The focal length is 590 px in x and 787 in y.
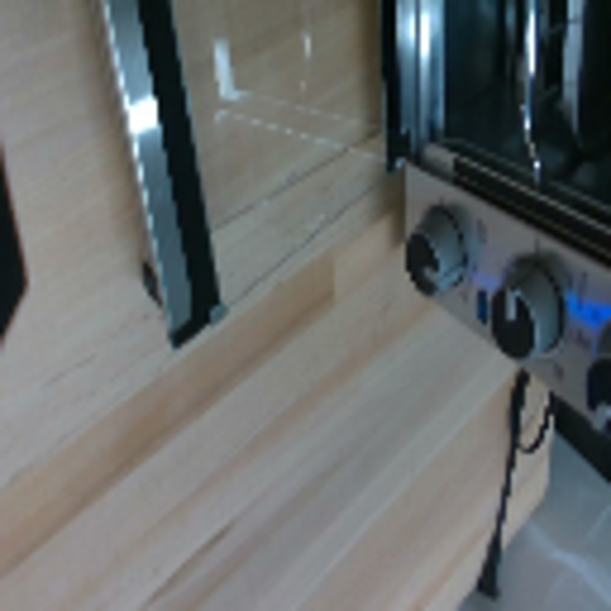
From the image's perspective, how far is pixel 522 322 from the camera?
322 mm

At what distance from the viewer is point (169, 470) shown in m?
0.364

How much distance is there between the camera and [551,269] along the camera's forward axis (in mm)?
320

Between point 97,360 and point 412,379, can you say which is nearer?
point 97,360

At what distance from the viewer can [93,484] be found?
33.3 centimetres

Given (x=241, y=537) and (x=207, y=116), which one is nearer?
(x=207, y=116)

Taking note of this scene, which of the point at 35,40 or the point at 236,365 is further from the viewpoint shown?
the point at 236,365

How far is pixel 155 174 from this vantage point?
26.1 centimetres

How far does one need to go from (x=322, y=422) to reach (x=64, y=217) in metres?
0.227

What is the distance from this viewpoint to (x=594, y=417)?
0.316 meters

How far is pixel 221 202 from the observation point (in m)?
0.321

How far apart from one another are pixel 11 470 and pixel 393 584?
397 millimetres

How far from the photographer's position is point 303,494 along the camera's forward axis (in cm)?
45.3

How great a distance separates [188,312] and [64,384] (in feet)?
0.236

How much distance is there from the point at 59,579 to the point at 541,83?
1.118ft

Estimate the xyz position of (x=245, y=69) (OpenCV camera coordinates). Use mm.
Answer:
(-32, -92, 309)

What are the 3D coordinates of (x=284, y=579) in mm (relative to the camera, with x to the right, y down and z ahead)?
(-18, 164, 470)
